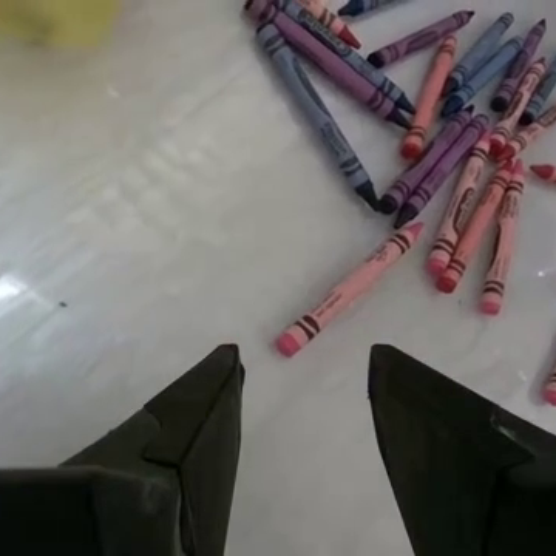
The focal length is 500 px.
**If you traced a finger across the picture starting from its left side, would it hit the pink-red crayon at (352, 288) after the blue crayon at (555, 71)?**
No

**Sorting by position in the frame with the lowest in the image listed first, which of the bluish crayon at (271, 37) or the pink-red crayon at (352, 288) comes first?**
The pink-red crayon

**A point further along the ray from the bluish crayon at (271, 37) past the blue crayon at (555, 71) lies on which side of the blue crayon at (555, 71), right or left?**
Right

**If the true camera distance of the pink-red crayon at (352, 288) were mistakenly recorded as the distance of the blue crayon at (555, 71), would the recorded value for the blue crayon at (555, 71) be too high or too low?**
Too low

